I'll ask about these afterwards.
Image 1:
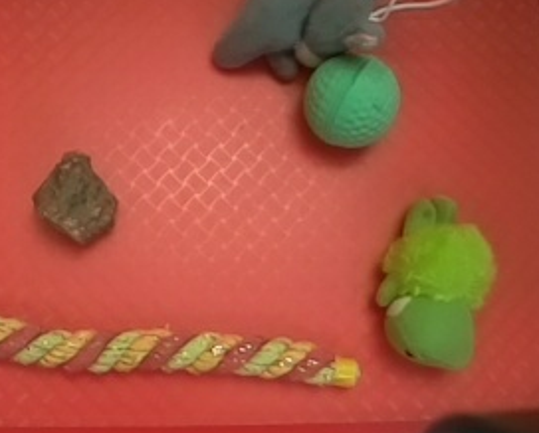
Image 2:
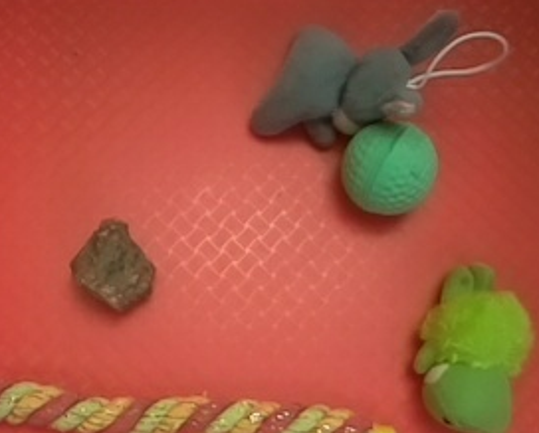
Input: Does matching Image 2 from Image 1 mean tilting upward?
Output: yes
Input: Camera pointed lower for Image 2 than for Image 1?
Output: no
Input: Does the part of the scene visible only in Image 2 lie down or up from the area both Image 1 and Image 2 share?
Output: up
